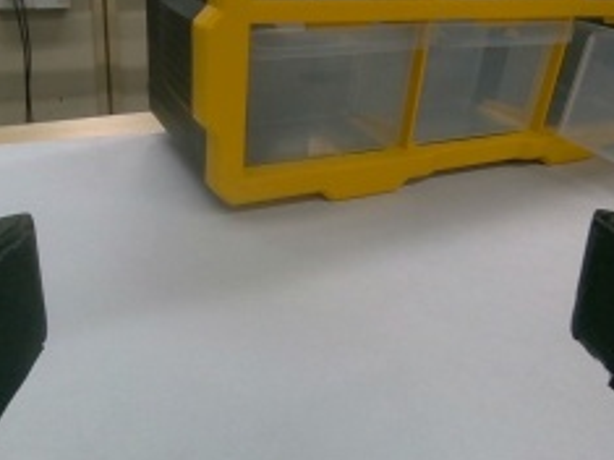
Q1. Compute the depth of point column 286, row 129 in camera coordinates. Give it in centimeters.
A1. about 33.4 cm

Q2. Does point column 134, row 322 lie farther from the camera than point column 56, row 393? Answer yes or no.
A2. yes

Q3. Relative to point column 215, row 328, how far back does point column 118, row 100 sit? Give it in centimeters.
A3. about 147.4 cm

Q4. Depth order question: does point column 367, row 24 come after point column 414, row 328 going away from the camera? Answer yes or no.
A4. yes

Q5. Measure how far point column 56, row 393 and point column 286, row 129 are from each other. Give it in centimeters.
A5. about 19.5 cm

